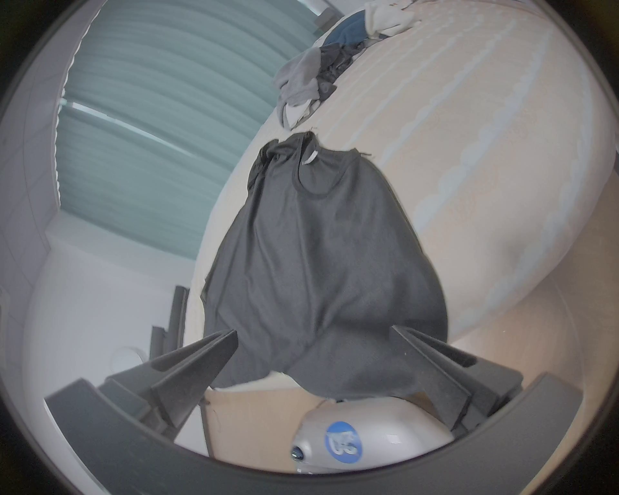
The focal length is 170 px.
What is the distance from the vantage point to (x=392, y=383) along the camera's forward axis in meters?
0.079

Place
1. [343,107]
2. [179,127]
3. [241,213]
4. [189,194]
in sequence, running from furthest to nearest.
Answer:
[189,194] → [179,127] → [241,213] → [343,107]

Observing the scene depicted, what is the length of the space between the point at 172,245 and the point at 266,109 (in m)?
2.259

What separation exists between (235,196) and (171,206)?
68.52 inches

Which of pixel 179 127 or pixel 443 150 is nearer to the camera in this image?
pixel 443 150

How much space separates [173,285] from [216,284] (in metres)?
2.378

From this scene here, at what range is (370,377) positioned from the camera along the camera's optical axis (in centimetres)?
8.8

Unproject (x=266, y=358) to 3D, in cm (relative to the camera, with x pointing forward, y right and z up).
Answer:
(18.4, -5.4, -13.8)

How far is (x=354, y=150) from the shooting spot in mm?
183

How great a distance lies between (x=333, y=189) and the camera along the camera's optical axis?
18.5cm

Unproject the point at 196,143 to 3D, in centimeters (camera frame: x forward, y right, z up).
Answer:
(126.9, -110.3, 101.6)

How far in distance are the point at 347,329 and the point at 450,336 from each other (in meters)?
0.070

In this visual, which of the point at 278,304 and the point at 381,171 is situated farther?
the point at 278,304

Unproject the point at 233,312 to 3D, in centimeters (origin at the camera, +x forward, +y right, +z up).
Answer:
(29.6, -14.8, -12.5)

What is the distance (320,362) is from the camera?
0.395ft

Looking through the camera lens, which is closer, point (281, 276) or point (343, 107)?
point (281, 276)

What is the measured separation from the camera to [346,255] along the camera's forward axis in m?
0.138

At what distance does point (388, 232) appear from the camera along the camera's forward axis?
11.9 cm

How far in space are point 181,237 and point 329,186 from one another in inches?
104.71

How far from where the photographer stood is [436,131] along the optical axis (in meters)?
0.110

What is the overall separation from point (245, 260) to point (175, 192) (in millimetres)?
2023

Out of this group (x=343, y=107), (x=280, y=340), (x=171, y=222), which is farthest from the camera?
(x=171, y=222)

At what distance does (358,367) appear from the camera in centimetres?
9.6
